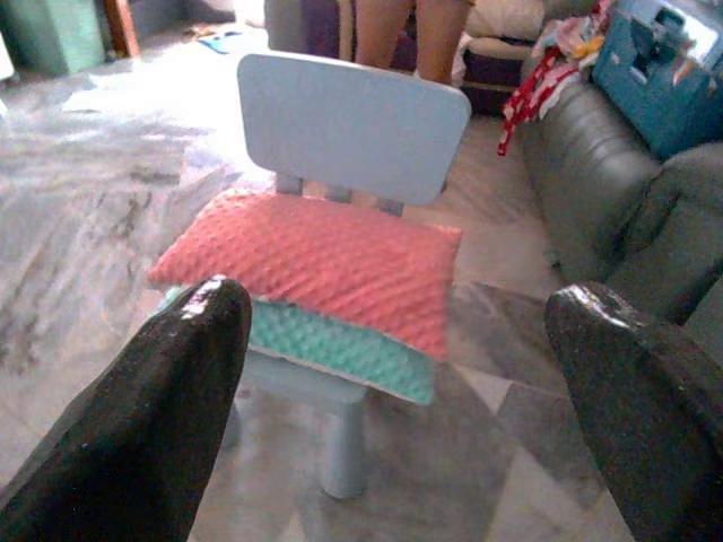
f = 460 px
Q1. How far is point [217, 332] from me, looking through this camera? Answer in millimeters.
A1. 82 mm

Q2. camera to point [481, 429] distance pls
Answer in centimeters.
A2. 96.9 cm

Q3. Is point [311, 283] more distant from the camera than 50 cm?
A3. yes

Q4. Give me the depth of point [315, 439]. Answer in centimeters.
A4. 92.1 cm

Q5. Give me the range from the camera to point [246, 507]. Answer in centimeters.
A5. 82.2 cm

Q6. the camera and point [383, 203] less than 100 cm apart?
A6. yes

